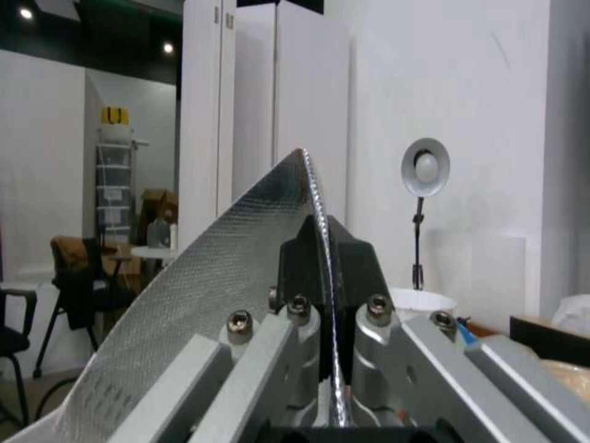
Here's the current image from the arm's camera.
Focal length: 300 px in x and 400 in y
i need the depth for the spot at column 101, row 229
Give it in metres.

3.627 m

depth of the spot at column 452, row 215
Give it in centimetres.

104.1 cm

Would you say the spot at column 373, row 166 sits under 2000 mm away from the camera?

yes

